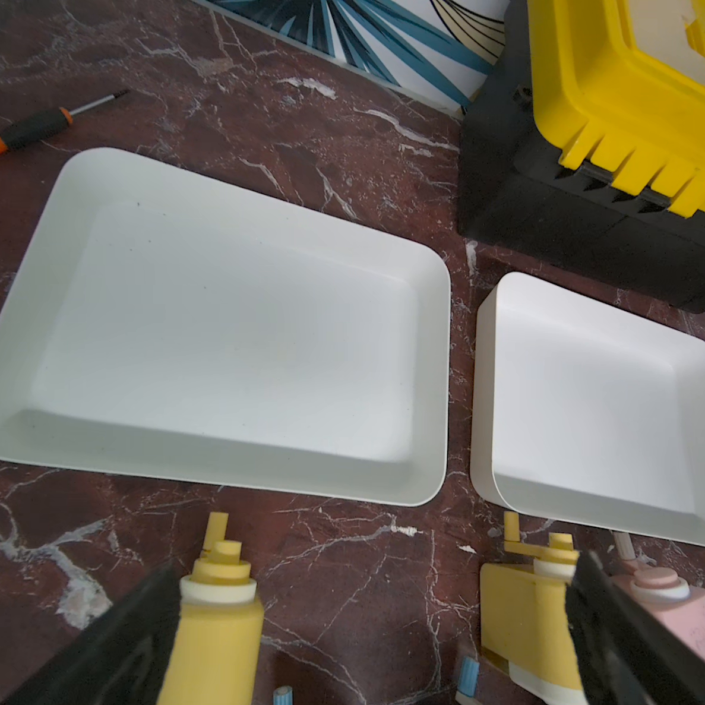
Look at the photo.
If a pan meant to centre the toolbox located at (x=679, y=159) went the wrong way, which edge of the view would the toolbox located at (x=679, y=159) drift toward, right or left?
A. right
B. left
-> A
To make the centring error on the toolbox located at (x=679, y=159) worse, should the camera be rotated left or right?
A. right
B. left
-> B
